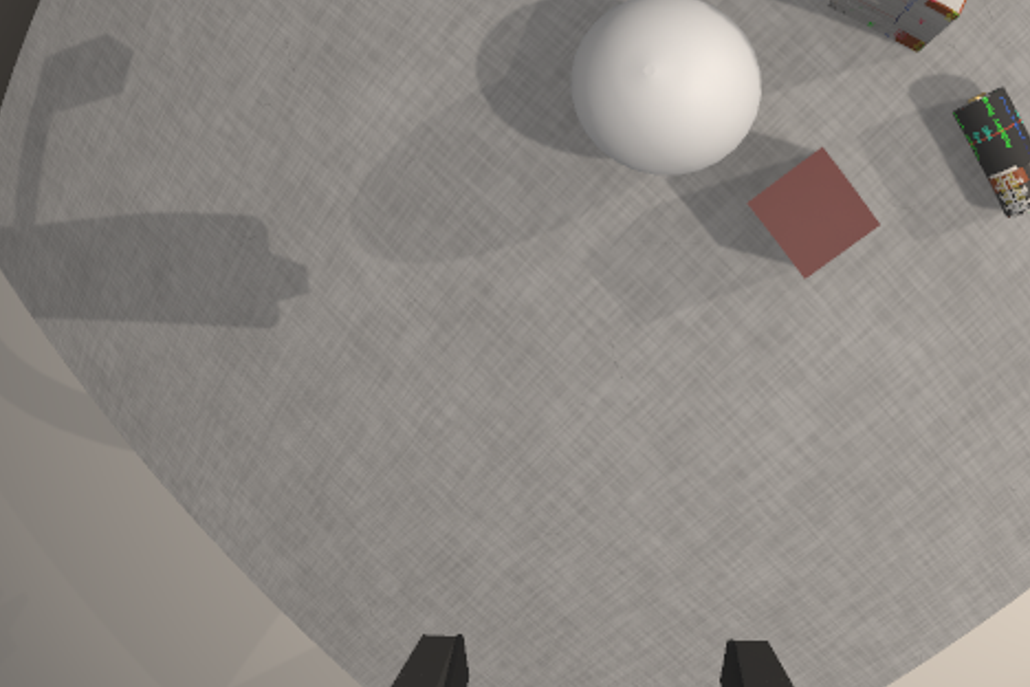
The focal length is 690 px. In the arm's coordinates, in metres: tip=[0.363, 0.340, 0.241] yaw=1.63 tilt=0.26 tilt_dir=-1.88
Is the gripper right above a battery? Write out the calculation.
Battery: pixel (1006, 153)
Going straight down, the gripper lands at: (709, 364)
Offset right in the picture ≈ 0.119 m
Offset up in the picture ≈ 0.110 m
Picture right, in the arm's axes = (cos(yaw), sin(yaw)) = (cos(1.63), sin(1.63)) = (-0.059, 0.998)
Picture up, in the arm's axes = (-sin(yaw), cos(yaw)) = (-0.998, -0.059)
Move = offset right × picture right + offset up × picture up = 0.119 × (-0.059, 0.998) + 0.110 × (-0.998, -0.059) = (-0.117, 0.112) m
Goal = tip + move = (0.363, 0.340) + (-0.117, 0.112) = (0.246, 0.452) m
Length of the move = √((-0.117)² + 0.112²) = 0.162 m
Lined up (within 0.02 m)? 0.162 ≥ 0.02, so no
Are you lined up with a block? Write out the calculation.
Block: pixel (813, 212)
Going straight down, the gripper lands at: (709, 364)
Offset right in the picture ≈ 0.039 m
Offset up in the picture ≈ 0.075 m
Picture right, in the arm's axes = (cos(yaw), sin(yaw)) = (cos(1.63), sin(1.63)) = (-0.059, 0.998)
Picture up, in the arm's axes = (-sin(yaw), cos(yaw)) = (-0.998, -0.059)
Move = offset right × picture right + offset up × picture up = 0.039 × (-0.059, 0.998) + 0.075 × (-0.998, -0.059) = (-0.077, 0.034) m
Goal = tip + move = (0.363, 0.340) + (-0.077, 0.034) = (0.286, 0.374) m
Length of the move = √((-0.077)² + 0.034²) = 0.084 m
Lined up (within 0.02 m)? 0.084 ≥ 0.02, so no
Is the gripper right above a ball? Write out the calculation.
Ball: pixel (665, 84)
Going straight down, the gripper lands at: (709, 364)
Offset right in the picture ≈ -0.014 m
Offset up in the picture ≈ 0.117 m
Picture right, in the arm's axes = (cos(yaw), sin(yaw)) = (cos(1.63), sin(1.63)) = (-0.059, 0.998)
Picture up, in the arm's axes = (-sin(yaw), cos(yaw)) = (-0.998, -0.059)
Move = offset right × picture right + offset up × picture up = -0.014 × (-0.059, 0.998) + 0.117 × (-0.998, -0.059) = (-0.116, -0.021) m
Goal = tip + move = (0.363, 0.340) + (-0.116, -0.021) = (0.247, 0.319) m
Length of the move = √((-0.116)² + (-0.021)²) = 0.118 m
Lined up (within 0.02 m)? 0.118 ≥ 0.02, so no
